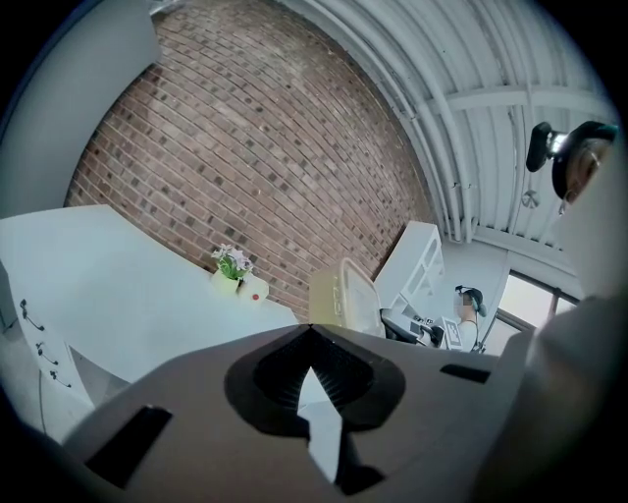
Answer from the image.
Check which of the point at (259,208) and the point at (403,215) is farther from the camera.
the point at (403,215)
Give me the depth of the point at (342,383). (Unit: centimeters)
7.0 cm
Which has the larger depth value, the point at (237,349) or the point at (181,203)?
the point at (181,203)
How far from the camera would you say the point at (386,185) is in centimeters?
105.2 cm
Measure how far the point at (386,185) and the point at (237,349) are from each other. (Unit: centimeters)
130.7 cm
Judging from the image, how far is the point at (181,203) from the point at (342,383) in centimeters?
83.3 cm
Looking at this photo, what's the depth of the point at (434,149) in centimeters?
101.5 cm
